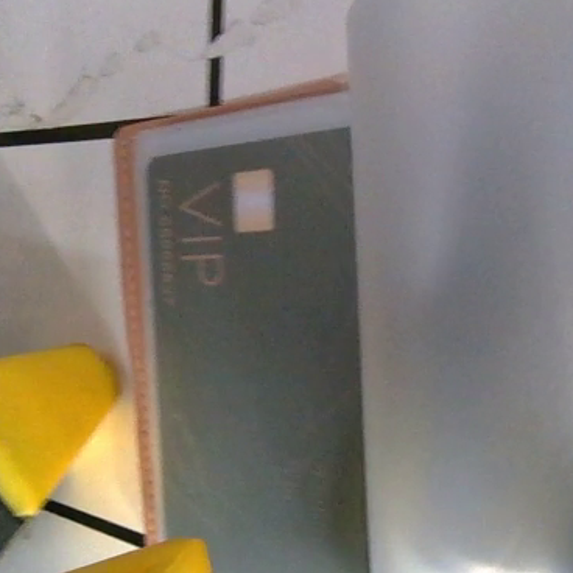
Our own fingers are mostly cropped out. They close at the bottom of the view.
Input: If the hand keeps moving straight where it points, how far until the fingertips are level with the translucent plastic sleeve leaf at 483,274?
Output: Approximately 0.4 in.
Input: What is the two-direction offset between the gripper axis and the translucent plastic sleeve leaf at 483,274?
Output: Right by 0.5 in, up by 1.7 in.
